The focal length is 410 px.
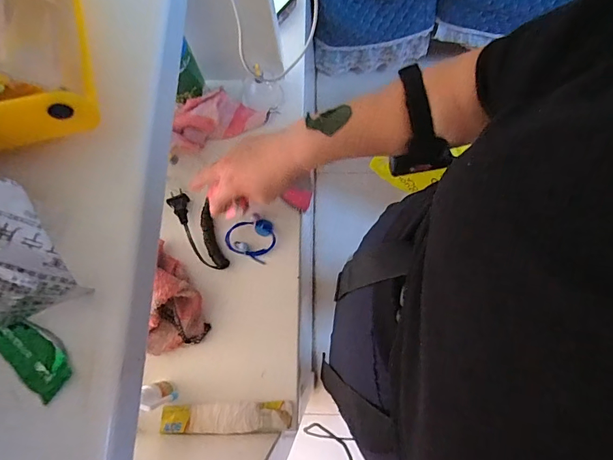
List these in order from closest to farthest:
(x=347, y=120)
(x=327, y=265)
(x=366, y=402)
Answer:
1. (x=366, y=402)
2. (x=347, y=120)
3. (x=327, y=265)

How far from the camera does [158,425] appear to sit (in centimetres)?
51.1

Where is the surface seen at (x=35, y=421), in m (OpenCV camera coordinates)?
(-0.087, 0.062, 0.140)

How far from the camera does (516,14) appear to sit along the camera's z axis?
126.3cm

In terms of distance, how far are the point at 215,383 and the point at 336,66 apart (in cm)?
129.6

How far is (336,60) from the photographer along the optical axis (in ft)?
4.86

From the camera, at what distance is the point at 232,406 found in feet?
1.64

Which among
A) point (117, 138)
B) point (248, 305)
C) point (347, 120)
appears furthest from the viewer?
point (248, 305)

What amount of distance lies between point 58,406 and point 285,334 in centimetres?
40.5

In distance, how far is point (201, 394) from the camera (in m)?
0.51

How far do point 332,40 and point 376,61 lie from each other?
0.654ft

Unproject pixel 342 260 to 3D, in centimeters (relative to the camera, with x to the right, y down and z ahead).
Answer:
(12.7, 10.4, 140.8)

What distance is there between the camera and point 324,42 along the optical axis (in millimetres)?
1396

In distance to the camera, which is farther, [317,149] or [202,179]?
[202,179]

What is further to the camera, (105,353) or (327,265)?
(327,265)

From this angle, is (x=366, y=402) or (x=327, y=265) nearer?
(x=366, y=402)

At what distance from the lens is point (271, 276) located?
0.55 meters

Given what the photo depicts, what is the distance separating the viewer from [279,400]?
50.2 cm

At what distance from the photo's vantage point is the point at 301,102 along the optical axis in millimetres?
606

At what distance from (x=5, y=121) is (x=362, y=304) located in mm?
293

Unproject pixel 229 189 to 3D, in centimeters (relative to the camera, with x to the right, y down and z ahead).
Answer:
(-8.5, -4.6, 46.5)

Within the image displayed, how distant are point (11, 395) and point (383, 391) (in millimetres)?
257

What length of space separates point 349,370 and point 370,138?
222 millimetres
